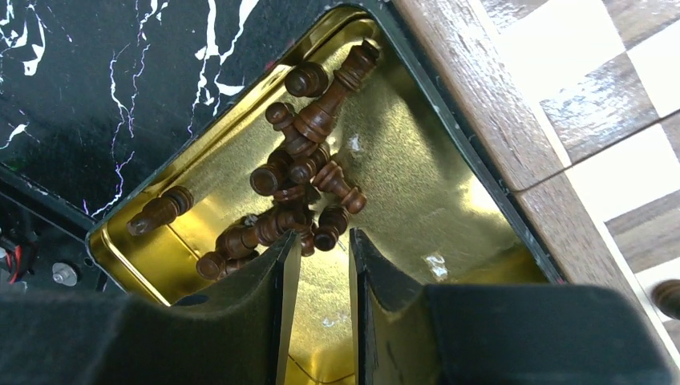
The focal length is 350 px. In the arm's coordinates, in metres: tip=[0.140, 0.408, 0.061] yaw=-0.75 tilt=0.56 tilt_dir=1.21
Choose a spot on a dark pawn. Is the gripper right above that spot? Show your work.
Dark pawn: pixel (305, 82)
Spot straight below the gripper: (340, 206)
Error right in the image ≈ -0.011 m
Error up in the image ≈ 0.063 m
Image right, in the arm's axes = (cos(yaw), sin(yaw)) = (cos(-0.75), sin(-0.75)) = (0.732, -0.682)
Image up, in the arm's axes = (-sin(yaw), cos(yaw)) = (0.682, 0.732)
Move = error right × image right + error up × image up = -0.011 × (0.732, -0.682) + 0.063 × (0.682, 0.732) = (0.035, 0.054) m
Goal = tip + move = (0.140, 0.408) + (0.035, 0.054) = (0.175, 0.462) m
Length of the move = √(0.035² + 0.054²) = 0.064 m
Lined up (within 0.02 m)? 0.064 ≥ 0.02, so no
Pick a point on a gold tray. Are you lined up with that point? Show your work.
Gold tray: pixel (431, 218)
Spot straight below the gripper: (340, 206)
Error right in the image ≈ 0.046 m
Error up in the image ≈ -0.005 m
Image right, in the arm's axes = (cos(yaw), sin(yaw)) = (cos(-0.75), sin(-0.75)) = (0.732, -0.682)
Image up, in the arm's axes = (-sin(yaw), cos(yaw)) = (0.682, 0.732)
Move = error right × image right + error up × image up = 0.046 × (0.732, -0.682) + (-0.005) × (0.682, 0.732) = (0.030, -0.035) m
Goal = tip + move = (0.140, 0.408) + (0.030, -0.035) = (0.170, 0.373) m
Length of the move = √(0.030² + (-0.035)²) = 0.046 m
Lined up (within 0.02 m)? 0.046 ≥ 0.02, so no
